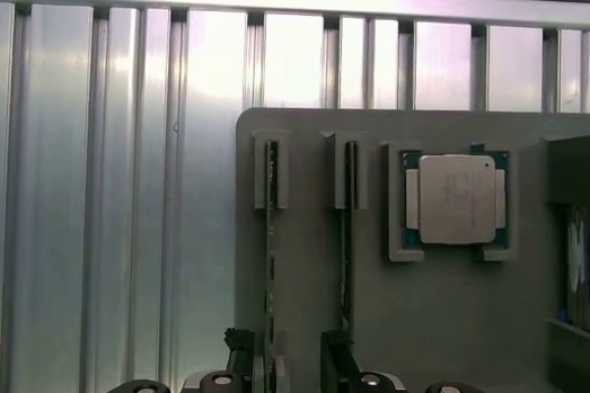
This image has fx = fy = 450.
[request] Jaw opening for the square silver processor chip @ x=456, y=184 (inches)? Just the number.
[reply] 1.5
